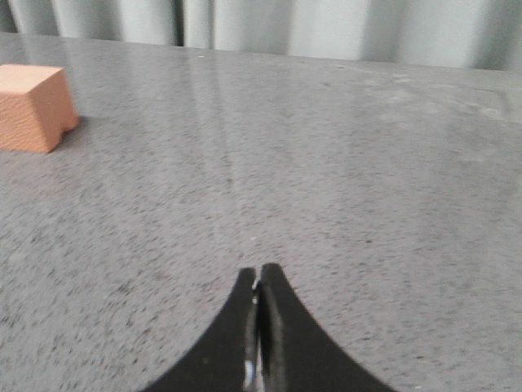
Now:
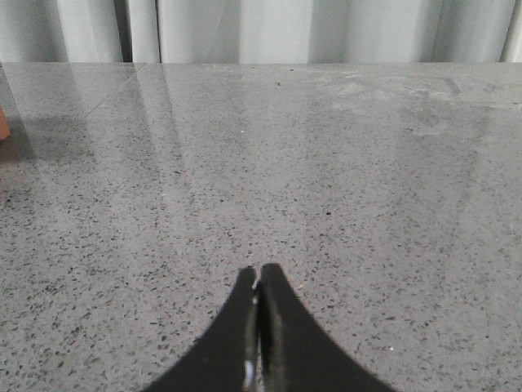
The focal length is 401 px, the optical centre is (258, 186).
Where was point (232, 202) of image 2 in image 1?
[279, 219]
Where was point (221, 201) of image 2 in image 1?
[268, 216]
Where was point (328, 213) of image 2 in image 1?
[368, 241]
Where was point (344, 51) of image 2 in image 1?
[397, 51]
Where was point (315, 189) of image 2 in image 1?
[357, 213]
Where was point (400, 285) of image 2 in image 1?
[429, 324]
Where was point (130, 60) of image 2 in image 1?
[182, 44]
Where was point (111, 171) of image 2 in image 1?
[170, 174]
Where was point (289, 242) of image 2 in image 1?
[330, 267]
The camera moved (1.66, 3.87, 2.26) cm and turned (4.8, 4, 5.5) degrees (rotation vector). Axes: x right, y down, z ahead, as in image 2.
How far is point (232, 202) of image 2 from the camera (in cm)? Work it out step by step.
In image 1: (279, 219)
Lens distortion: small
With the camera's turn undone = (279, 219) rotated by (-4.8, -4, -5.5) degrees = (256, 252)
Disparity in y = 252 - 202 = 50 px
Pixels from centre = 252 - 186 = 66 px
Depth = (focal length * move down - pixels from centre * move ahead) / disparity = (401 * 3.87 - 66 * 2.26) / 50 = (1551.87 - 149.16) / 50 = 1402.71 / 50 = 28.1 cm
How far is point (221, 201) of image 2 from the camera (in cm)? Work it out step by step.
In image 1: (268, 216)
Lens distortion: small
With the camera's turn undone = (268, 216) rotated by (-4.8, -4, -5.5) degrees = (244, 250)
Disparity in y = 250 - 201 = 49 px
Pixels from centre = 250 - 186 = 64 px
Depth = (focal length * move down - pixels from centre * move ahead) / disparity = (401 * 3.87 - 64 * 2.26) / 49 = (1551.87 - 144.64) / 49 = 1407.23 / 49 = 28.7 cm
